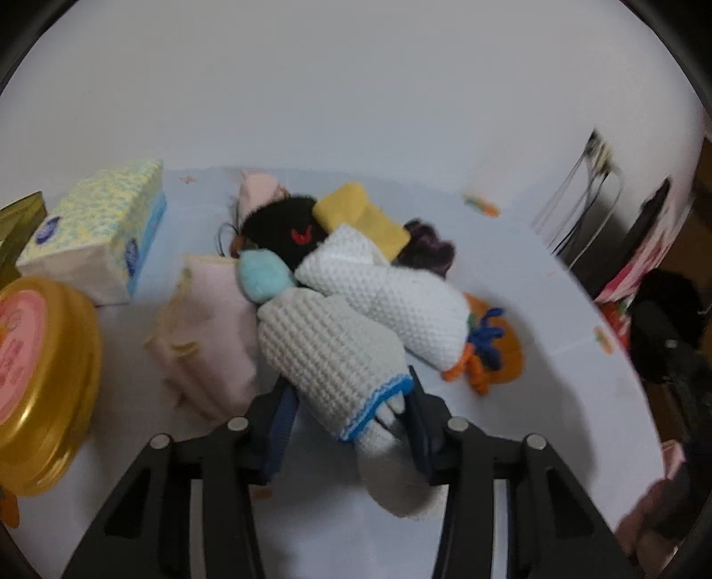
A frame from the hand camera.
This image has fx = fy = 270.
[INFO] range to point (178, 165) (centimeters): 29.2
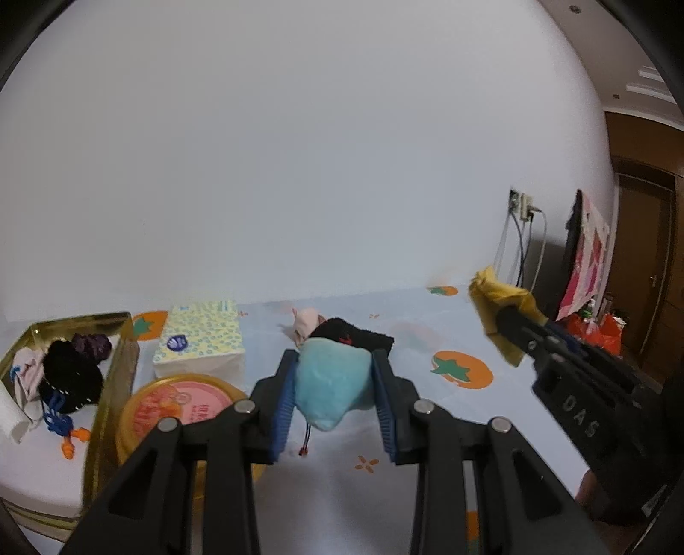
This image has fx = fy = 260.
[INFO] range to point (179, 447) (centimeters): 5.7
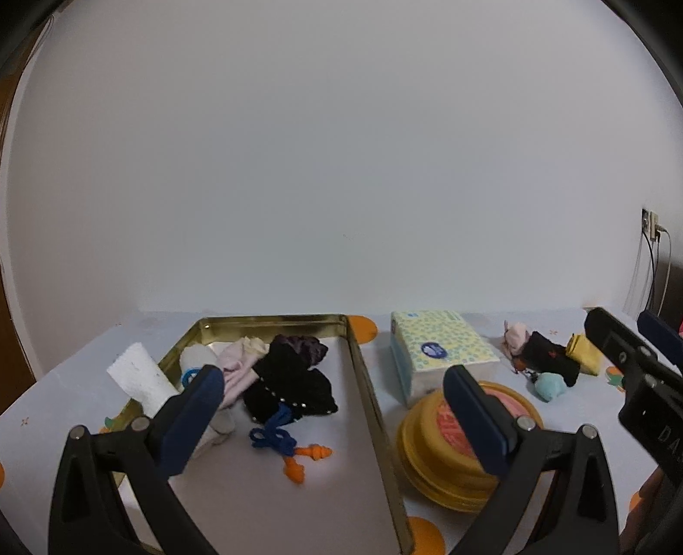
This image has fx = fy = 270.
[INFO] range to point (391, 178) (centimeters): 40.2
